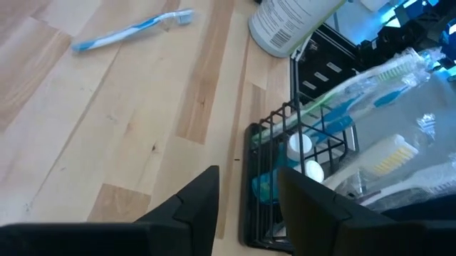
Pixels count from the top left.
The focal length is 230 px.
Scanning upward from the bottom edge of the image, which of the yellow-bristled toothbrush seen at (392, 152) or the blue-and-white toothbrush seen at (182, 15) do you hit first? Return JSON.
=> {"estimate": "the yellow-bristled toothbrush"}
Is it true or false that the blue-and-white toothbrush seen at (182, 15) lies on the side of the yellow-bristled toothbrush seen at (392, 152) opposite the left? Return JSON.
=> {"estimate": "false"}
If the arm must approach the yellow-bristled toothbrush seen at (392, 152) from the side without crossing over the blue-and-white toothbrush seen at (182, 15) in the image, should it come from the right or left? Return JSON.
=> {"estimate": "right"}
